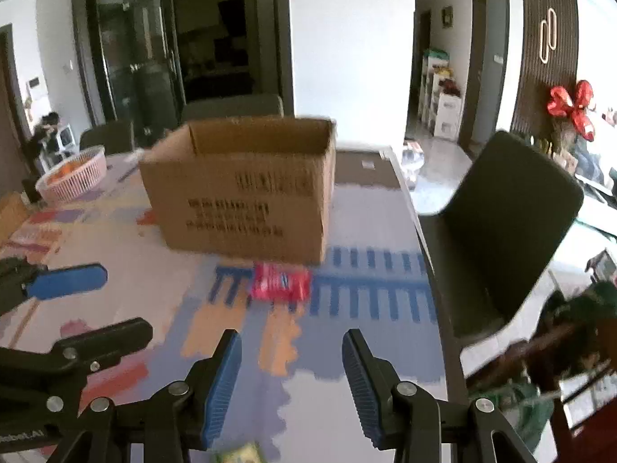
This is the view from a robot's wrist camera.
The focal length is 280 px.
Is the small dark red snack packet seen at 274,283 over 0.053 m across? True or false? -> false
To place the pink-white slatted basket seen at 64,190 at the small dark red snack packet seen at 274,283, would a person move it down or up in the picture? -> down
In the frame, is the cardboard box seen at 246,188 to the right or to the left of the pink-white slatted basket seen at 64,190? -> right
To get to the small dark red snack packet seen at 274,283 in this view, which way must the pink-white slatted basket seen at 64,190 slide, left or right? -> right
